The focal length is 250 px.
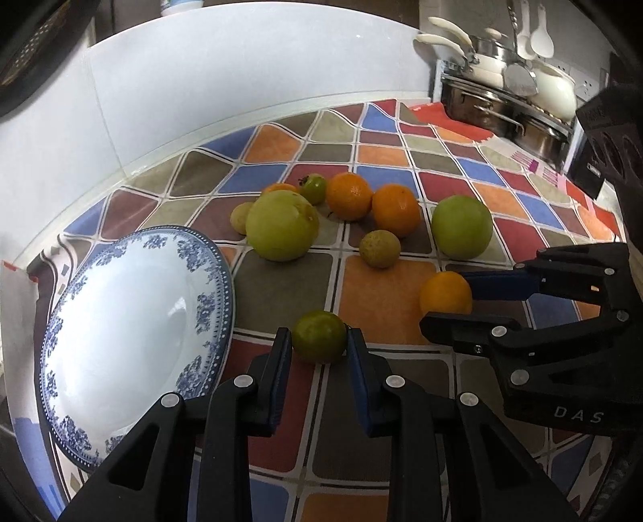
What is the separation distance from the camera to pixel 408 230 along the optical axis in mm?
176

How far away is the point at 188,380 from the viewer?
0.372 feet

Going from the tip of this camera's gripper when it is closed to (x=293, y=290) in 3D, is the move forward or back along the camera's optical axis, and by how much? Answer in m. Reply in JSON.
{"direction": "forward", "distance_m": 0.033}

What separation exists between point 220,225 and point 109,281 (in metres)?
0.125

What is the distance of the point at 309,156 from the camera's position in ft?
0.995

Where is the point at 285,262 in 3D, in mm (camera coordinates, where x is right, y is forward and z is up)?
(-24, 181, 8)

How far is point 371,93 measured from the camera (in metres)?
0.408

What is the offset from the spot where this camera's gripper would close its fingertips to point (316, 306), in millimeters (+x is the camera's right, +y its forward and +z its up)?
(-1, 24, 14)

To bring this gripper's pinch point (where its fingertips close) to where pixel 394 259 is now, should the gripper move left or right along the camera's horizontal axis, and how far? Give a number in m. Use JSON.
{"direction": "right", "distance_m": 0.053}

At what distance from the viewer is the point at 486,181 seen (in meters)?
0.265

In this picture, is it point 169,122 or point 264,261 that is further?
point 169,122

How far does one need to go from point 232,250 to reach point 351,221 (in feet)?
0.337

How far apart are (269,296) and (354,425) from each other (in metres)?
0.096

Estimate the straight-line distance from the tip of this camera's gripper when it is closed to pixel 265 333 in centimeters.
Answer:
3.5

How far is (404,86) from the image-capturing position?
17.63 inches

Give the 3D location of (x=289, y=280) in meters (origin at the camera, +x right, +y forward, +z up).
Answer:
(-0.020, 0.170, -0.005)

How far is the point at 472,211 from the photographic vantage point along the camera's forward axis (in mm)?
146

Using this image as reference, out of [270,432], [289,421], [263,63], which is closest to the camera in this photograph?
[270,432]

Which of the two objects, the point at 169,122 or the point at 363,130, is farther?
the point at 363,130

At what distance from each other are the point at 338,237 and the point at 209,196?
0.541ft

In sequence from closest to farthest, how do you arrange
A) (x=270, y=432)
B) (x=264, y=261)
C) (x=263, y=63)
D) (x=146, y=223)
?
(x=270, y=432), (x=264, y=261), (x=146, y=223), (x=263, y=63)

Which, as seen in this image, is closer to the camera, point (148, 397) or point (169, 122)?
point (148, 397)

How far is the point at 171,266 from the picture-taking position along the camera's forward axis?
0.575ft

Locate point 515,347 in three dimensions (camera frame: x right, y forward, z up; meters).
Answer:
(0.073, 0.067, -0.028)

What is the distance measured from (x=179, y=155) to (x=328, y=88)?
0.281m

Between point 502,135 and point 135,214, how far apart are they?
805 mm

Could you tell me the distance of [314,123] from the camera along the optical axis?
33.7 cm
